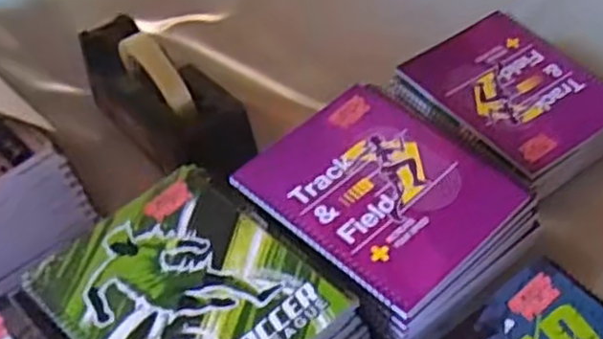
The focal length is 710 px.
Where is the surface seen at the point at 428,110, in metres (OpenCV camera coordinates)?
(0.126, -0.058, 0.693)

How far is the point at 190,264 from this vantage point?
54.8cm

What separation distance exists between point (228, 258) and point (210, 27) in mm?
417

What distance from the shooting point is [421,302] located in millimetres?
500

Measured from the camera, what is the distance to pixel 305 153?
60.5 cm

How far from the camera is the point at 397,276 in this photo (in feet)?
1.688

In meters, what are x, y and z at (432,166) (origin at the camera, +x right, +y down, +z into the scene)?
(0.109, -0.003, 0.577)

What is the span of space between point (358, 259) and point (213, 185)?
14.1 centimetres

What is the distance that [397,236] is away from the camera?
0.536m

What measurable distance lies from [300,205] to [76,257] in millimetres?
169

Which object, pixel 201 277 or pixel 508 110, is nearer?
pixel 201 277

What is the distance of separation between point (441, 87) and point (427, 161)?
0.134 metres

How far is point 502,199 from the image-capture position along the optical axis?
0.549 metres

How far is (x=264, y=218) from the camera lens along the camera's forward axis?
56.6 cm

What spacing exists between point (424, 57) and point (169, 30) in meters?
0.312

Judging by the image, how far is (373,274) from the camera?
1.697ft

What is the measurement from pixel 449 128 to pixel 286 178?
0.180 metres

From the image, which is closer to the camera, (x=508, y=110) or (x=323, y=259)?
(x=323, y=259)

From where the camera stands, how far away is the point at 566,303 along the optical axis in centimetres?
47.2

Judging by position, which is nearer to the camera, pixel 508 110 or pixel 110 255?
pixel 110 255

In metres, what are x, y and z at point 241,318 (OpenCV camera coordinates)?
(-0.040, 0.106, 0.511)
